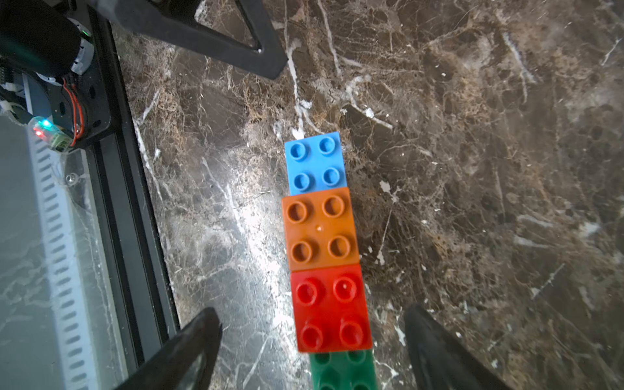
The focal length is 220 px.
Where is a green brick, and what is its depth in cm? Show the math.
Pixel: (342, 371)
Edges: (311, 374), (375, 369)
Size in the image = √((375 - 311)² + (374 - 369)²) = 64 px
Physical size ≈ 2.9 cm
Distance from the camera = focal length · physical size / size in the image = 220 · 2.9 / 64 = 10.0 cm
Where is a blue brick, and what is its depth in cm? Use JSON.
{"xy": [316, 164], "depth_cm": 11.8}
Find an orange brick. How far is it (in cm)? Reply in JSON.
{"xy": [319, 229], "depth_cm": 9.4}
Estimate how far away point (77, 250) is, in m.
0.223
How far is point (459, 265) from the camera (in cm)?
17.3
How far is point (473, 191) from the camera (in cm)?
17.8
